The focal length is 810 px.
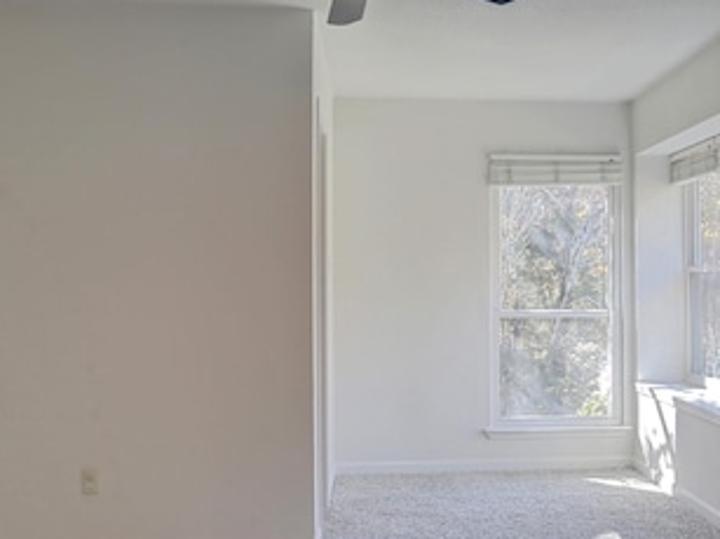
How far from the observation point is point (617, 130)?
5188 millimetres

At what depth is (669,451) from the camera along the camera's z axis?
4.52 m

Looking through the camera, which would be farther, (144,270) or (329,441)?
(329,441)

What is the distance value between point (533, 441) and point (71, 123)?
328cm

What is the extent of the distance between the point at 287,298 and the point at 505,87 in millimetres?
2114

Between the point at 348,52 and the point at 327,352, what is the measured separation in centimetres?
166

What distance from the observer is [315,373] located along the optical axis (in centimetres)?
375

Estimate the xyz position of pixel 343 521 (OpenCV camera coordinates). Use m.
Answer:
(-0.07, 1.29, 4.17)

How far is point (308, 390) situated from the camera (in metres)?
3.63

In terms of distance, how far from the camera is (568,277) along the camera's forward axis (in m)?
5.28

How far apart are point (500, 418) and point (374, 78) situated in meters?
2.29

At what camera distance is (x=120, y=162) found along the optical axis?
12.2 feet

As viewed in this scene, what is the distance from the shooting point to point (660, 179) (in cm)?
505

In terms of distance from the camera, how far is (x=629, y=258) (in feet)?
16.9

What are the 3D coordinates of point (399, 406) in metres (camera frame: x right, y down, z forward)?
(0.27, 0.88, 5.21)

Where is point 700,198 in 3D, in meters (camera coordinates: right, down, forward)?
(2.10, -0.44, 4.81)

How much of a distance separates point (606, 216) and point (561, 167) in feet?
1.52

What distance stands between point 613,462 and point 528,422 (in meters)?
0.61

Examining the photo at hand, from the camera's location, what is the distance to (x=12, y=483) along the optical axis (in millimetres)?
3732

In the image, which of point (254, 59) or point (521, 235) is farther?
point (521, 235)
